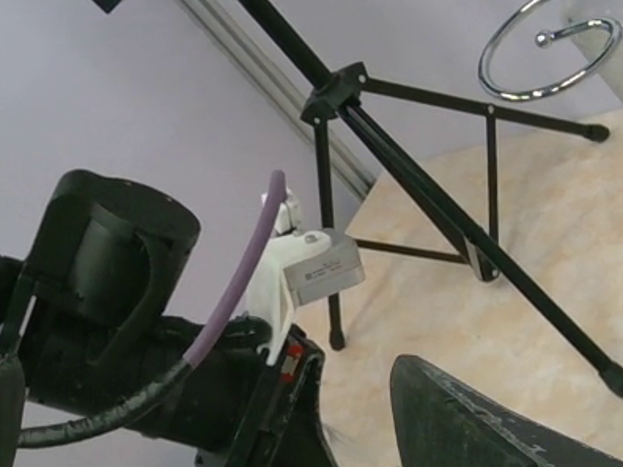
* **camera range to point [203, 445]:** 0.344m
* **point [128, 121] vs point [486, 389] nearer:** point [486, 389]
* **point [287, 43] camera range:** 0.569m
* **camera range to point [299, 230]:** 0.363m
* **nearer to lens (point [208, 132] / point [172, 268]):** point [172, 268]
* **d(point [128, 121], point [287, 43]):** 0.381m
